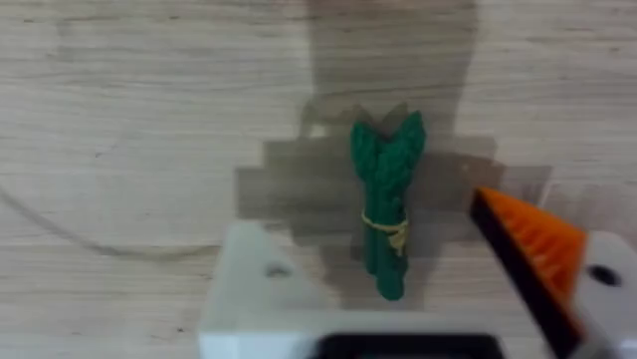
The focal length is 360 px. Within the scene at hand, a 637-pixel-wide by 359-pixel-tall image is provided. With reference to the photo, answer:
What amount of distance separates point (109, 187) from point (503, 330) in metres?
0.279

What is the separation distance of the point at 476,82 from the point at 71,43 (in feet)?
0.575

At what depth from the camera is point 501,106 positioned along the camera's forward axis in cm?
17.4

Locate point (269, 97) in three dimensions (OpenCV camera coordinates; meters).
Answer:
(-0.021, -0.039, 0.165)

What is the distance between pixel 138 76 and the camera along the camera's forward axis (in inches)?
6.16

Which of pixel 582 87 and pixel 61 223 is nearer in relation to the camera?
pixel 582 87

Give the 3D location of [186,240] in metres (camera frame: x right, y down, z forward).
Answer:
(-0.073, 0.033, 0.205)

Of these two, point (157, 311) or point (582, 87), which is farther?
point (157, 311)

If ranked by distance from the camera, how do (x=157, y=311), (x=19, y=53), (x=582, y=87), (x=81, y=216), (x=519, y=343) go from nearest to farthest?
(x=19, y=53) < (x=582, y=87) < (x=81, y=216) < (x=157, y=311) < (x=519, y=343)

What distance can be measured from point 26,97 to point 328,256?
168 mm

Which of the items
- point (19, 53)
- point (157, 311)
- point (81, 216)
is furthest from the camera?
point (157, 311)

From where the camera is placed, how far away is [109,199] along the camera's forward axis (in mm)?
188

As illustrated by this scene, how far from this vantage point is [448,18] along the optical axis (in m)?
0.152

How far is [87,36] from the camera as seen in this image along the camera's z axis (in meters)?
0.147

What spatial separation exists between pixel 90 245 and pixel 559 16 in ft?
0.845

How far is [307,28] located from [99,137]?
10.8cm

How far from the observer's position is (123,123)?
0.167 m

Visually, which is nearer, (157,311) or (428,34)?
(428,34)

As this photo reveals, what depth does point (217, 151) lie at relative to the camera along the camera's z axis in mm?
177

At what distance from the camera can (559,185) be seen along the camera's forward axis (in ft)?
0.659

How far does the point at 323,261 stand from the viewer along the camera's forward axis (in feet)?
0.722

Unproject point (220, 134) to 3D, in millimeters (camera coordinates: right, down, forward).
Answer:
(-45, -23, 173)

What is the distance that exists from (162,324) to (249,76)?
0.178 metres
